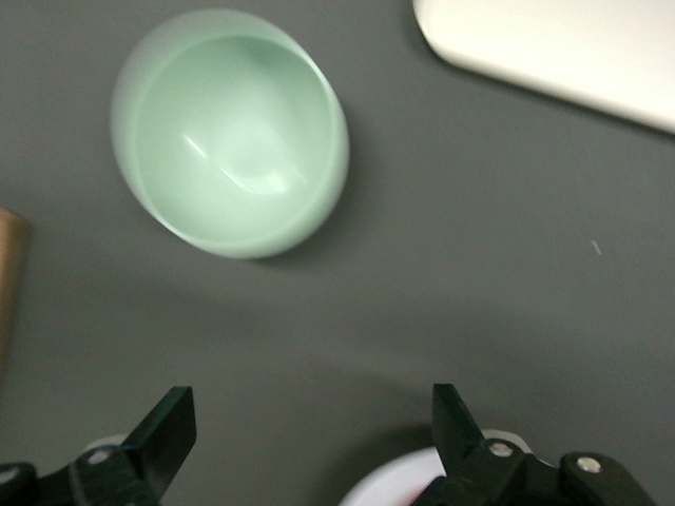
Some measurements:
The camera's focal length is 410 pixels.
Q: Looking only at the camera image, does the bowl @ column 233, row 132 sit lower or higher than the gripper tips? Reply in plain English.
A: The bowl @ column 233, row 132 is higher in the camera image.
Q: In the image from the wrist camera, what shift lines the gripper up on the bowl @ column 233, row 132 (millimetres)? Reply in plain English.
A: The in-plane displacement between the gripper axis and the bowl amounts to 66 mm to the left and 140 mm up.
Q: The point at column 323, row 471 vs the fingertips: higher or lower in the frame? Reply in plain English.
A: The point at column 323, row 471 is lower in the frame.
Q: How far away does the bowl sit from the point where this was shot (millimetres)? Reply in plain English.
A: From the look of it, the bowl is 291 mm from the camera.
